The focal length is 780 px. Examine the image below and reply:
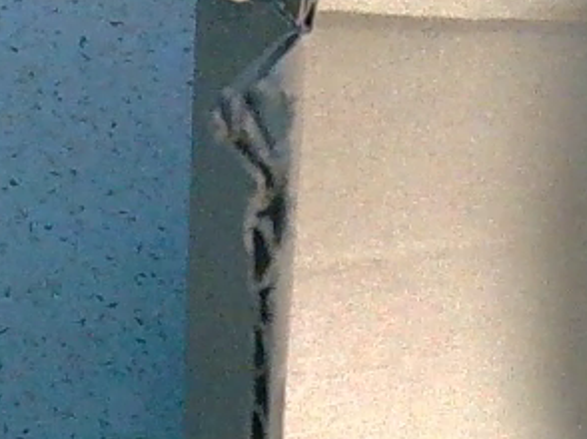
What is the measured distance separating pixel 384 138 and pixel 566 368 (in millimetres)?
96

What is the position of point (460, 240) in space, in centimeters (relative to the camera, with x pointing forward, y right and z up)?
(18.9, 4.0, -0.5)

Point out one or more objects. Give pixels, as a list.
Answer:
- thin upright cardboard wall (234, 282)

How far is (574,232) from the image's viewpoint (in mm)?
206

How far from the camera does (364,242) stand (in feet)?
0.575

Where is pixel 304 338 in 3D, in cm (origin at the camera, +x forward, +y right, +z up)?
(17.5, 0.2, -2.7)

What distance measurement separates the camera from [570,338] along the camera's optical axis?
218 millimetres

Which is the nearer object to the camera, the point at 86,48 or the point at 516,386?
the point at 516,386

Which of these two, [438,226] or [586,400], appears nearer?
[438,226]

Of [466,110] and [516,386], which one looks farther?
[516,386]

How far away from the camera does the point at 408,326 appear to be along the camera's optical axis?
188mm

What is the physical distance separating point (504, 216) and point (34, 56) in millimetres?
179

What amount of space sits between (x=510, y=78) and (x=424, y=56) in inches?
0.97

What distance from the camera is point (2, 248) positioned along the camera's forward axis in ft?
0.760

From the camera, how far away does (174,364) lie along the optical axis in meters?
0.232

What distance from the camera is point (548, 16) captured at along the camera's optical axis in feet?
0.601

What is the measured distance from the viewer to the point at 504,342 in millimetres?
205

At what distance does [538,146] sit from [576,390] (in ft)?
0.259
